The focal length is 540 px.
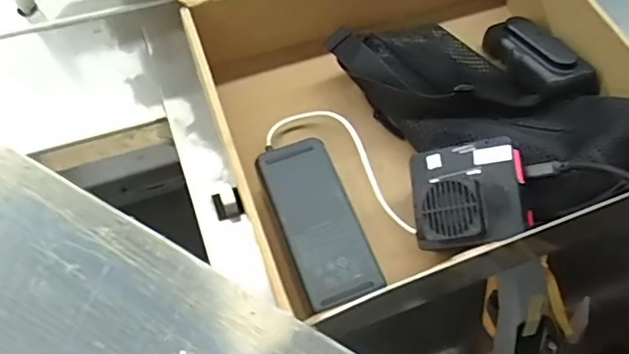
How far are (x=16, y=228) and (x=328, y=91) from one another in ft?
0.870

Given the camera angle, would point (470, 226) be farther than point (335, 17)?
No

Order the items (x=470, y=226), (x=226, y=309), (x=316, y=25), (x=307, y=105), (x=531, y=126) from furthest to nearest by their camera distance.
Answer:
(x=316, y=25), (x=307, y=105), (x=531, y=126), (x=470, y=226), (x=226, y=309)

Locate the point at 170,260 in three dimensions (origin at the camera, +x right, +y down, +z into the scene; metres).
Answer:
(-0.075, 0.044, 0.289)

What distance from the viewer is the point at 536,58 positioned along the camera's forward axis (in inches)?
17.83

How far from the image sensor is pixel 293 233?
36.8 centimetres

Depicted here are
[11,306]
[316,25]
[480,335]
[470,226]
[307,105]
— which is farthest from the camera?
[480,335]

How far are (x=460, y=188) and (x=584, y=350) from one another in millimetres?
575

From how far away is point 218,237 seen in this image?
0.430 metres

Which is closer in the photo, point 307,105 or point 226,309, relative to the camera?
point 226,309

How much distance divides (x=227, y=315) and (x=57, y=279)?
9.8cm

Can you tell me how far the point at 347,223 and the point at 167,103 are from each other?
23.1 cm

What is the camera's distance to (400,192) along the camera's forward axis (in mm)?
441

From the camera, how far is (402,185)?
0.441 m

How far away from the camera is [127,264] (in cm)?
29.4

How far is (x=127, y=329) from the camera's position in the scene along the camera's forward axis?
0.981 feet

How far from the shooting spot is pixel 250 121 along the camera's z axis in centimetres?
46.5

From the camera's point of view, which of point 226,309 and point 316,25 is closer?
point 226,309

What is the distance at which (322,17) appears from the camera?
0.522 metres

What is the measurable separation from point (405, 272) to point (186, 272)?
181 mm

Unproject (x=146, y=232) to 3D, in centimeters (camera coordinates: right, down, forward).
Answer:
(-8.7, 2.9, 28.8)

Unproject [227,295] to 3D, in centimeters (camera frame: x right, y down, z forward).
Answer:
(-4.4, 6.1, 28.3)

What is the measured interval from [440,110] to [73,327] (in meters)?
0.298
